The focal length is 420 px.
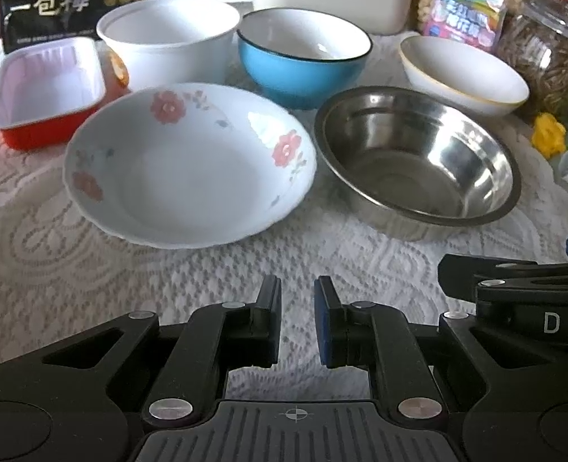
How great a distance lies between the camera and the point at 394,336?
89mm

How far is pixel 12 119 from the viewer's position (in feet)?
1.189

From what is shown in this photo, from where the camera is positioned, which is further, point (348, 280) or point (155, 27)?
point (155, 27)

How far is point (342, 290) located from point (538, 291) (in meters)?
0.192

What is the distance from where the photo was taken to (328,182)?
0.354 meters

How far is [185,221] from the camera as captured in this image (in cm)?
30.1

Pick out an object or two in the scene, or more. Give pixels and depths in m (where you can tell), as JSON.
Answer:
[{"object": "floral white plate", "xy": [189, 164], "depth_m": 0.339}, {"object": "red rectangular dish", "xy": [48, 91], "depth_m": 0.401}, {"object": "white tub-shaped bowl", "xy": [169, 40]}, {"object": "blue bowl", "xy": [302, 57]}, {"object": "steel bowl", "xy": [418, 162], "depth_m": 0.380}]

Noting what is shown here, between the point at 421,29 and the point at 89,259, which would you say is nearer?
the point at 89,259

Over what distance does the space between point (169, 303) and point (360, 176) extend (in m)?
0.195

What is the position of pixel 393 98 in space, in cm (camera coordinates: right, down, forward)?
(9.9, -11.8, 35.8)

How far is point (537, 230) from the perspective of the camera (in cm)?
33.8

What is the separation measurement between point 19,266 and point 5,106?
0.202 meters

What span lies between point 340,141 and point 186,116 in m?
0.139

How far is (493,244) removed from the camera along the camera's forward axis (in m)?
0.324

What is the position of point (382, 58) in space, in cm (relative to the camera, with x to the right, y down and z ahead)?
(13.5, -23.4, 53.3)

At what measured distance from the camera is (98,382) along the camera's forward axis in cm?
6.7

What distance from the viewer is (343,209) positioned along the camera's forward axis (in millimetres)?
335

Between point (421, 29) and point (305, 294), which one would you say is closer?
point (305, 294)
